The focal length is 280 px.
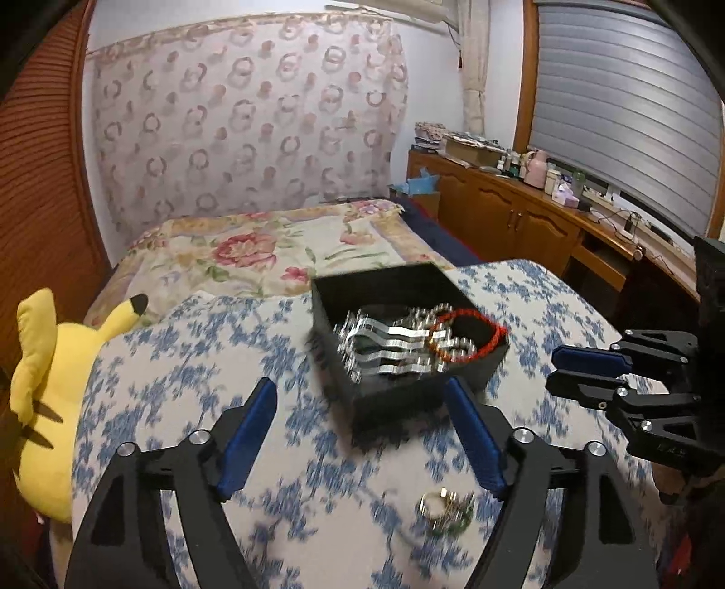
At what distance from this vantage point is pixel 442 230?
1.192 m

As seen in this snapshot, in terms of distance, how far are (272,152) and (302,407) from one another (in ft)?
6.358

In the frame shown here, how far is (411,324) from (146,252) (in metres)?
1.139

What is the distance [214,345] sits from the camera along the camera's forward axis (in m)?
0.248

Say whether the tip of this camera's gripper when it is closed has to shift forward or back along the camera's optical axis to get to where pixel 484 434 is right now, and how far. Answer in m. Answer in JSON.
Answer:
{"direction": "back", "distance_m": 0.052}

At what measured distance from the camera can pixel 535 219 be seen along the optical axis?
1.195 m

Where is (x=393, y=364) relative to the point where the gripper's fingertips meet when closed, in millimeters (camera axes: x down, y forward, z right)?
(10, 90, 26)

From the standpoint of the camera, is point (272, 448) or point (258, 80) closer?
point (272, 448)

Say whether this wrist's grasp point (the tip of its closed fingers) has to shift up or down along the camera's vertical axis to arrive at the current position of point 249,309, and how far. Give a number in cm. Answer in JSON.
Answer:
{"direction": "up", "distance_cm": 3.4}

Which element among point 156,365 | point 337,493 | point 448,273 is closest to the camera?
point 337,493

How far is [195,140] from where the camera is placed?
1.353 meters

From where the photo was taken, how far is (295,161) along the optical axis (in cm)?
175.7

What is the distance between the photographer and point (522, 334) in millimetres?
288

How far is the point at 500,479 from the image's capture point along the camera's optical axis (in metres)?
0.060

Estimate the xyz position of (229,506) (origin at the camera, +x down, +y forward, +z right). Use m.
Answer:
(0.133, 0.137, -0.089)

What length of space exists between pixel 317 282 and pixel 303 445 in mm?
138

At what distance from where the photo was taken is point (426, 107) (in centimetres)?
180.2

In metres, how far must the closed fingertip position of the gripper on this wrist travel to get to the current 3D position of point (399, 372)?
0.089

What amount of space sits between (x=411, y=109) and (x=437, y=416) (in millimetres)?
2337

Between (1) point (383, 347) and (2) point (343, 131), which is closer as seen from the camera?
(1) point (383, 347)

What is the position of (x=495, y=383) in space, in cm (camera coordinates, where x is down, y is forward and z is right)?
(7.0, 23.4, 12.5)

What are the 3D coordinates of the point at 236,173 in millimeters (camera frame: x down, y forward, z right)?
(-937, 1627, -868)

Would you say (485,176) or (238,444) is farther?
(485,176)

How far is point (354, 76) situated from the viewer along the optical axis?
1.468 meters

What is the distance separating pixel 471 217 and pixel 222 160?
66.84 inches

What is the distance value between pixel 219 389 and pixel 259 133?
1904 mm

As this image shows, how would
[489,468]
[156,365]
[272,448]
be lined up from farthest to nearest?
[156,365]
[272,448]
[489,468]
